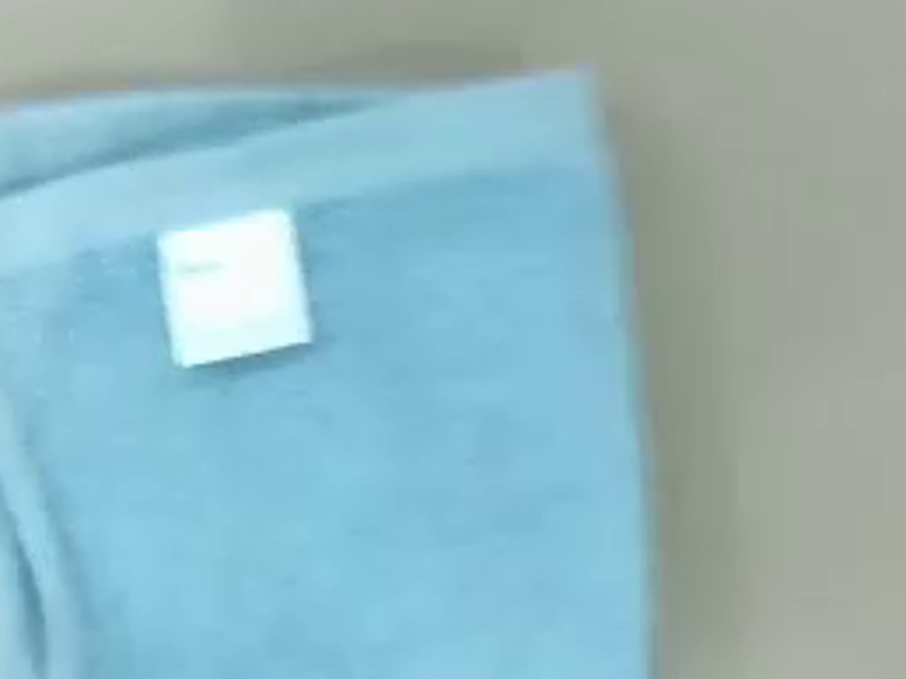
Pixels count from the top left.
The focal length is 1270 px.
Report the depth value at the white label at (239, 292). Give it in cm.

Roughly 29 cm.

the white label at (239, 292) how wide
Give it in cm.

Roughly 4 cm.

